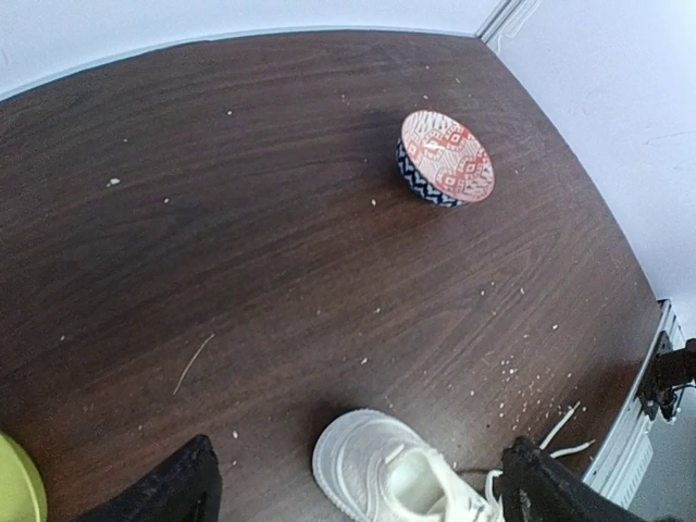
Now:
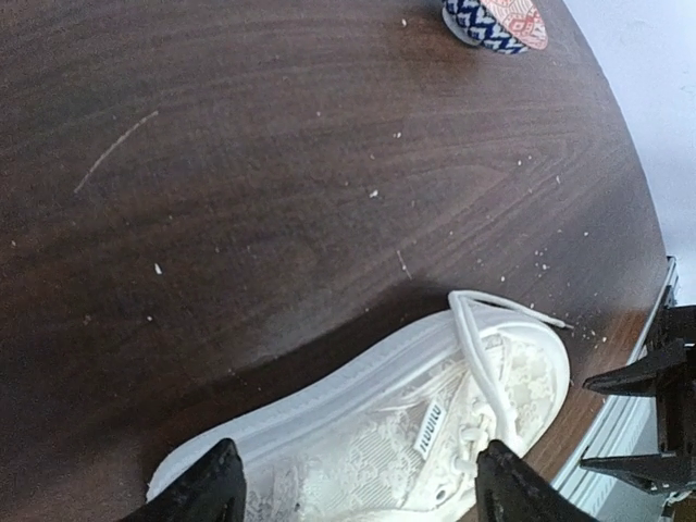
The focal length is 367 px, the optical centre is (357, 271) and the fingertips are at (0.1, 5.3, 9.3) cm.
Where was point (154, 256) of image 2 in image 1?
[231, 427]
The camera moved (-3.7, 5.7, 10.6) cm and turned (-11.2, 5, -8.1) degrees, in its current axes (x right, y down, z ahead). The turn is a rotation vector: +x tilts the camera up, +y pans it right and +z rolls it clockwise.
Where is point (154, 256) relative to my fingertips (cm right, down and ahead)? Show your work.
Same point in image 1: (231, 427)
Lens distortion: too large to triangulate
Depth ~ 14.4 cm
Right of the camera ~ -8.9 cm
Down from the camera ~ -0.7 cm
From the fingertips = (right, down, depth) - fingertips = (-8.9, -0.7, 14.4) - (0.1, 5.3, 9.3) = (-9.0, -6.0, 5.1) cm
Between the fingers? no
